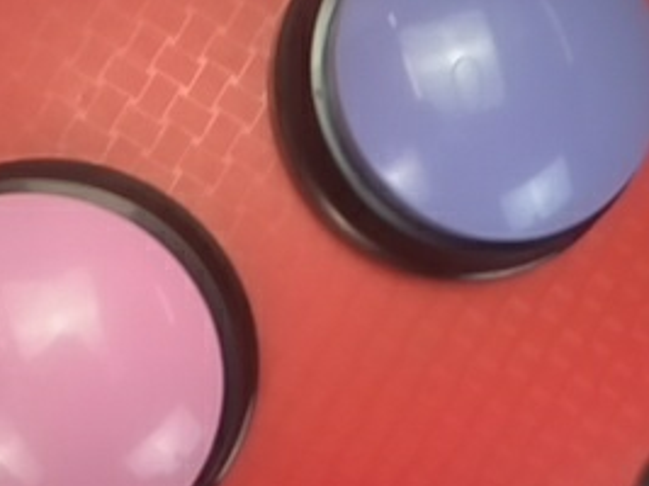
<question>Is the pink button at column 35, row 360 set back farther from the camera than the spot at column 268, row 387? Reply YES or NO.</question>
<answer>NO</answer>
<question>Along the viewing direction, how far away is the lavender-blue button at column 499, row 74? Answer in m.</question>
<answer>0.161 metres</answer>
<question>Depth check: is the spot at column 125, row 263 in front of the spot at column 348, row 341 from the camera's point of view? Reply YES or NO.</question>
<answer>YES</answer>
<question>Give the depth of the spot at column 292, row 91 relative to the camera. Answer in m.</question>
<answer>0.171 metres</answer>
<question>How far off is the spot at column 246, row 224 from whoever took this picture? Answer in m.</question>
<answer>0.183 metres</answer>
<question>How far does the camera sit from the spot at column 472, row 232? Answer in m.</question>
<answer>0.159 metres</answer>
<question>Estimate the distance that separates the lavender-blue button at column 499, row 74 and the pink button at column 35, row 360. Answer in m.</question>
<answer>0.105 metres</answer>
